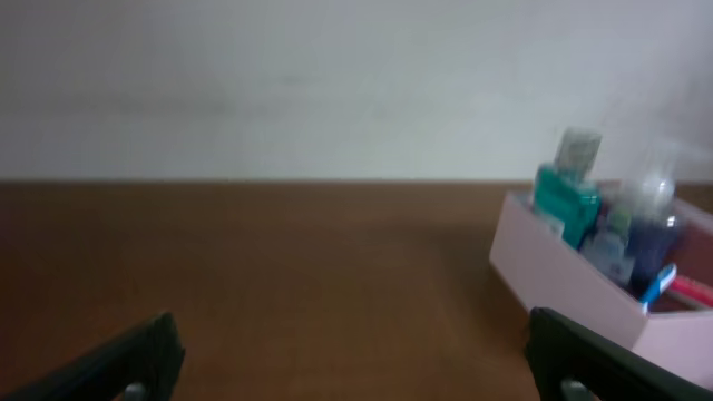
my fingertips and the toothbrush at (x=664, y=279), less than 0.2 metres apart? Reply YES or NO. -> NO
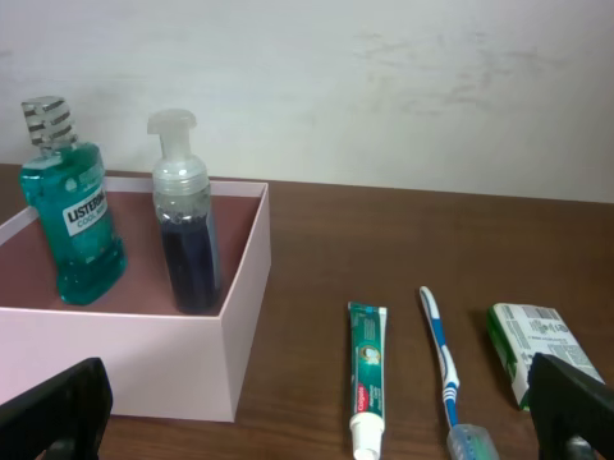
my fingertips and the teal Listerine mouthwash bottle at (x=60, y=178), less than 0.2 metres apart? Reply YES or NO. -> NO
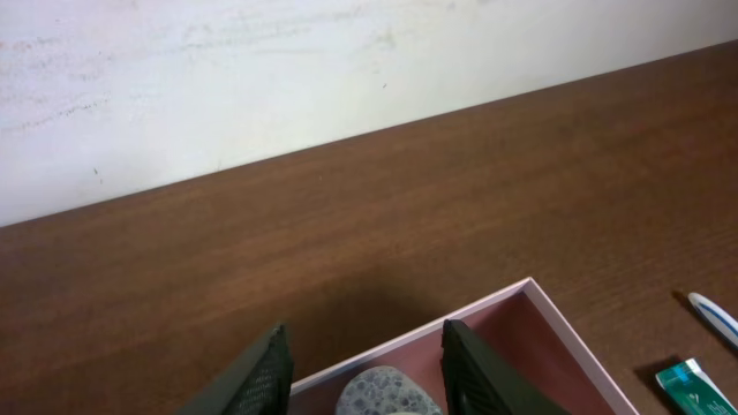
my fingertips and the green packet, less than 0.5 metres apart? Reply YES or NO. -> YES
